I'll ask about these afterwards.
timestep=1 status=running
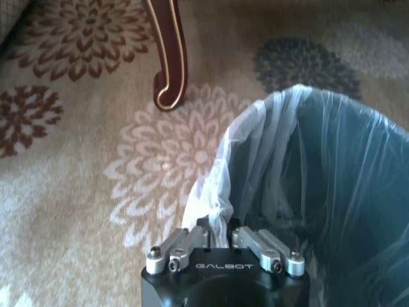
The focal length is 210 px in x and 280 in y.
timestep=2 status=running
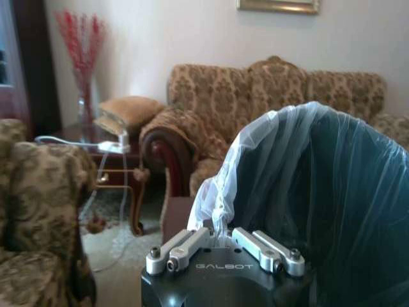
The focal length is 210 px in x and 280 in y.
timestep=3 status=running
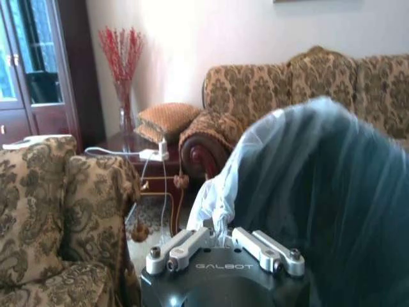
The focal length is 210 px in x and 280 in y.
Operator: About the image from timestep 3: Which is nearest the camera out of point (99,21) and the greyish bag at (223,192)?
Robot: The greyish bag at (223,192).
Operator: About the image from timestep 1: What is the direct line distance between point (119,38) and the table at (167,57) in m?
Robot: 0.397 m.
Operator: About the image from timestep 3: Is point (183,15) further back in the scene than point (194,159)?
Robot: Yes.
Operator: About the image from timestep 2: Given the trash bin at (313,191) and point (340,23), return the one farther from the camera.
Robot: Point (340,23).
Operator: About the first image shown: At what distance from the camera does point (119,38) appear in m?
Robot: 0.813 m.
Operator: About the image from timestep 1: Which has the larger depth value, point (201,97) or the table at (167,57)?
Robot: Point (201,97).
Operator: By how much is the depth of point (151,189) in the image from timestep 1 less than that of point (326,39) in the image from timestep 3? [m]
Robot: 1.430 m.
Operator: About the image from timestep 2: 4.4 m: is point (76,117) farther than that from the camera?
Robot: No.
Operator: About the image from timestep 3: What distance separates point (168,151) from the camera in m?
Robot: 1.510 m.
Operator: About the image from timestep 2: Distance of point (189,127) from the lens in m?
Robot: 1.451 m.
